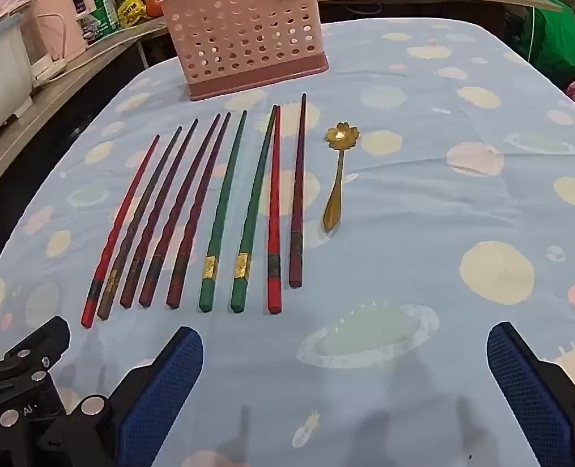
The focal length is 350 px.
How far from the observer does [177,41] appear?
1.221 feet

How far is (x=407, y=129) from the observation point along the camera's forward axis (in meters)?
0.28

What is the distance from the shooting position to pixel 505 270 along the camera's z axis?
0.18 meters

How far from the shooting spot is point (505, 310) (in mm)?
160

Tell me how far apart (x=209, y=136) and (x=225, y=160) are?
56mm

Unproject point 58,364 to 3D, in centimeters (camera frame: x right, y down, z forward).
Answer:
(-17.2, 9.3, 20.4)

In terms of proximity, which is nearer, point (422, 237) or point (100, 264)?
point (422, 237)

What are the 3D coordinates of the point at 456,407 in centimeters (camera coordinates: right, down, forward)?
(7.6, 8.3, 13.7)

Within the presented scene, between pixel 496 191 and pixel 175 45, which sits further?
pixel 175 45

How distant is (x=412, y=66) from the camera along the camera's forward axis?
1.222 ft

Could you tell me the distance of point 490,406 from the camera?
13.1 cm

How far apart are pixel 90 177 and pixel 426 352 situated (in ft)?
1.26

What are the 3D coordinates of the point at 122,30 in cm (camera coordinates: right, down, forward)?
(-46.3, -52.7, 74.7)

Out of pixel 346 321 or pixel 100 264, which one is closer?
pixel 346 321

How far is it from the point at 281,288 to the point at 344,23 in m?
0.55

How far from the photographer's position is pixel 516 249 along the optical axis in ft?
0.60

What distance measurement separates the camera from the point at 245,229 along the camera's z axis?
24.3cm

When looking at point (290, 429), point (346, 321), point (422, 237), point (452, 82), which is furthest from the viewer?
point (452, 82)

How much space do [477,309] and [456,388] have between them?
0.05 meters

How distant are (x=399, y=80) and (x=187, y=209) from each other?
0.26 metres

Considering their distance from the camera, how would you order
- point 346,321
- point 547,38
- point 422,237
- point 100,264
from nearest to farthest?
point 346,321 → point 422,237 → point 100,264 → point 547,38

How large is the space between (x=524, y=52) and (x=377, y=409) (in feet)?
3.63

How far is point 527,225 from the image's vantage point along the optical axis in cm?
19.1
